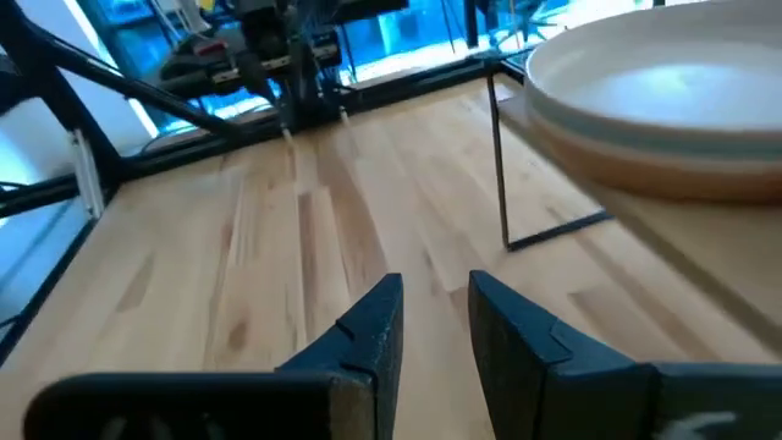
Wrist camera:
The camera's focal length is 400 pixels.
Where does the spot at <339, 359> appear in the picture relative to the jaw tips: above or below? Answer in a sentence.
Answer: In the picture, the spot at <339, 359> is below the jaw tips.
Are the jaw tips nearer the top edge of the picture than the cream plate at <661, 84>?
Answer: No.
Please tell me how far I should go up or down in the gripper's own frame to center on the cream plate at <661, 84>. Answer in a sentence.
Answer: The gripper's vertical error to the cream plate at <661, 84>, expressed in its own frame, is 0.05 m up.
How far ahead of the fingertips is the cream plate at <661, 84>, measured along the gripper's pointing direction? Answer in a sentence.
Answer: For the fingertips to be even with the cream plate at <661, 84>, the arm must advance 0.16 m.
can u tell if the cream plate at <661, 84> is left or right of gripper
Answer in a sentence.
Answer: For alignment with the cream plate at <661, 84>, the direction of travel is right.
